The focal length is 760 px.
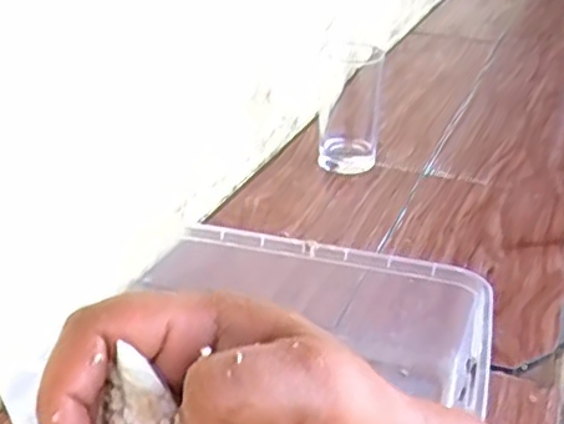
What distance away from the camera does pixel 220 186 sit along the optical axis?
0.706m

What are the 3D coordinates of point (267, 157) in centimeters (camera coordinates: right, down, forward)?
(-1.6, -5.7, 79.5)

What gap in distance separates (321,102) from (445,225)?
0.203 metres

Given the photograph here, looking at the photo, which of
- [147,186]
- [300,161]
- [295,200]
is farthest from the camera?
[300,161]

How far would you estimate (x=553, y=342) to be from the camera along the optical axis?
515mm

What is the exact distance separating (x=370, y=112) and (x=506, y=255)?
0.708ft

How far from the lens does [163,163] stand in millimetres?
667

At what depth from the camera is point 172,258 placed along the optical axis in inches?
23.65

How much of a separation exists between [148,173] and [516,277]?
31.5cm

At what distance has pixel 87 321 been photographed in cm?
23.9

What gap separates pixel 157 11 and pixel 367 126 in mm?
270

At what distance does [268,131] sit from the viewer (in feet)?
2.583

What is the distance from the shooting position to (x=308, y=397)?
0.710ft

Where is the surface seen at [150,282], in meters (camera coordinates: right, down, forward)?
(-0.100, 0.053, 0.578)

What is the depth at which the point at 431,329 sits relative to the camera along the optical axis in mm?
468

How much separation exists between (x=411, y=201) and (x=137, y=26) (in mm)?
369

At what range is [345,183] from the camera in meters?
0.754

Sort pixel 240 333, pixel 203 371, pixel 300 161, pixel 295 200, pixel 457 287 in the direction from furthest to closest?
1. pixel 300 161
2. pixel 295 200
3. pixel 457 287
4. pixel 240 333
5. pixel 203 371

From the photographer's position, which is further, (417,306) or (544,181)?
(544,181)

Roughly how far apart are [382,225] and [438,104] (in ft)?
1.127

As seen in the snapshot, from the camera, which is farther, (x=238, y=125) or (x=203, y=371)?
(x=238, y=125)

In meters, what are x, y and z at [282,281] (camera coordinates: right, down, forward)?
(0.000, 0.054, 0.596)
